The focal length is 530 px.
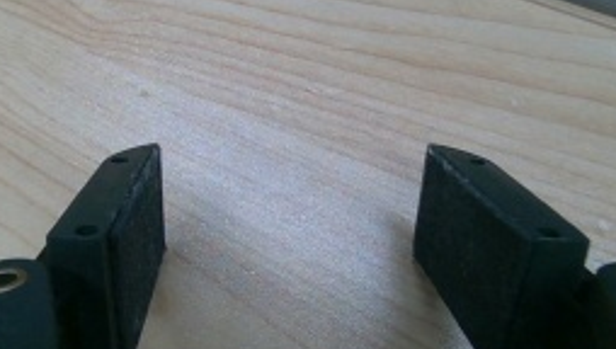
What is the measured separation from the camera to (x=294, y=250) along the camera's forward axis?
0.109 meters

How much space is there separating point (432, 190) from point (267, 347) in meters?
0.042

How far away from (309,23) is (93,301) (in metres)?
0.099

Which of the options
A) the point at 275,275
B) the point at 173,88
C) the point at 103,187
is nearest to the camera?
the point at 103,187

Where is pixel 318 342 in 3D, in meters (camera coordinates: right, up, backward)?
(0.002, -0.032, -0.100)

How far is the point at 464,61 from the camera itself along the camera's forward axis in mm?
136

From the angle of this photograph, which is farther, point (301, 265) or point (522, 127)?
point (522, 127)

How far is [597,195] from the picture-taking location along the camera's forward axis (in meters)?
0.120

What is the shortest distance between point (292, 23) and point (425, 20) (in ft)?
0.115

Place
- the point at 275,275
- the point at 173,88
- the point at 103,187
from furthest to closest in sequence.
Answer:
the point at 173,88
the point at 275,275
the point at 103,187

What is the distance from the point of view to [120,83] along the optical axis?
0.415 feet

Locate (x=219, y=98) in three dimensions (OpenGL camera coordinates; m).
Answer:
(-0.022, 0.019, -0.126)

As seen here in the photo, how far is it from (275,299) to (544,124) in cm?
7.5

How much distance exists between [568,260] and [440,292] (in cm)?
3.3

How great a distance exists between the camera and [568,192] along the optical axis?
0.120 meters

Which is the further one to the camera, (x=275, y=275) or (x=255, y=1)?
(x=255, y=1)

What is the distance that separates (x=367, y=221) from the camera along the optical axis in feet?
0.371

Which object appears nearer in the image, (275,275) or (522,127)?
(275,275)

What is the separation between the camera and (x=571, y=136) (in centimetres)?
12.7

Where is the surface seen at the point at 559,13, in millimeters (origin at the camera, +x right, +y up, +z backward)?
(66, 43, -147)

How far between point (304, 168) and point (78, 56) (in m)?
0.066

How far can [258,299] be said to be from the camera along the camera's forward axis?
10.3 centimetres

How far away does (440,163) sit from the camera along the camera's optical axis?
8.8 centimetres
